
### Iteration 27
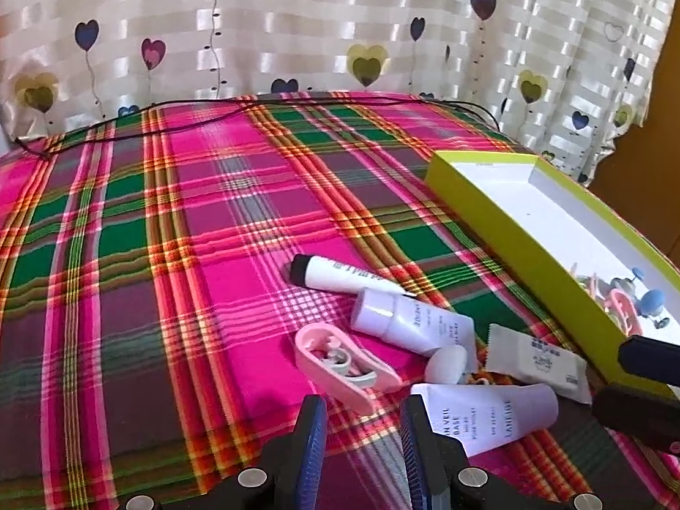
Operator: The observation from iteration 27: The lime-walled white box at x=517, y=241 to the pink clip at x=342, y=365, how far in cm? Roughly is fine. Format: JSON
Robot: {"answer_cm": 16}

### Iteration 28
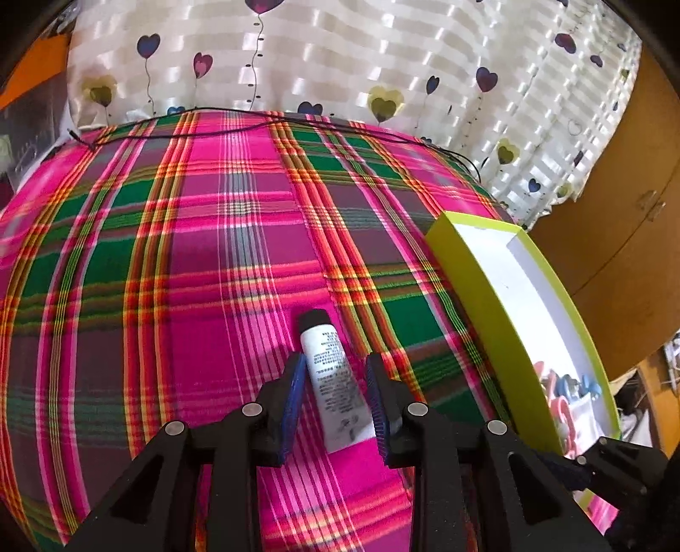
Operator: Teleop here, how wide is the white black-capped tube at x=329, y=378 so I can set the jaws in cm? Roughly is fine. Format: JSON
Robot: {"answer_cm": 2}
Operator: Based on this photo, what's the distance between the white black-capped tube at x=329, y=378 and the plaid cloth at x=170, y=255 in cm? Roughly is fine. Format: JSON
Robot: {"answer_cm": 12}
